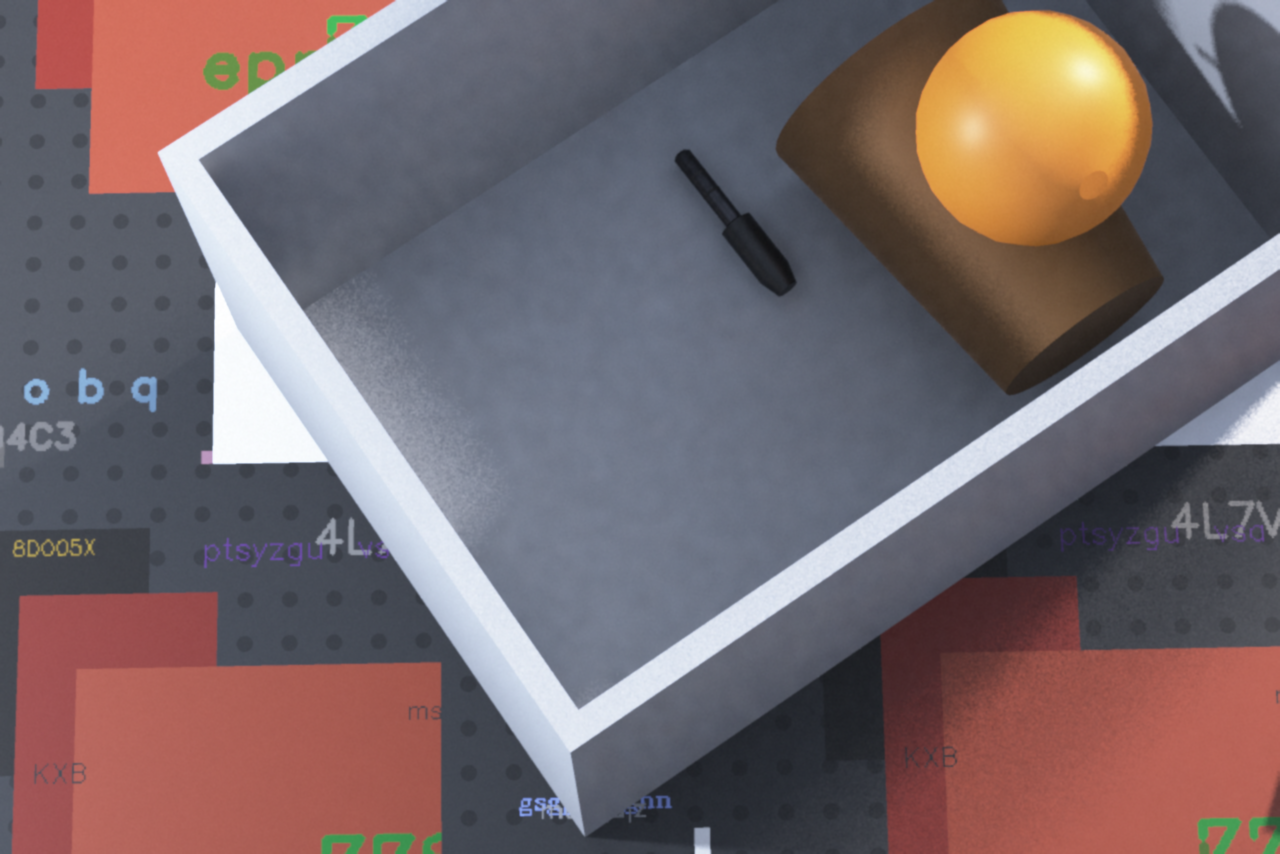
The distance from the cup at pixel (936, 254) to the plug at pixel (740, 230) is 3.2 inches.
Along the camera's viewing axis, the plug at pixel (740, 230) is 40.9 inches out.
The spot at pixel (515, 238) appears at a camera distance of 41.3 inches.
The estimated distance from the spot at pixel (663, 832) to the spot at pixel (244, 109) is 10.6 inches.
Measured point to point, the spot at pixel (1193, 682) and the spot at pixel (494, 38) are 11.8 inches apart.
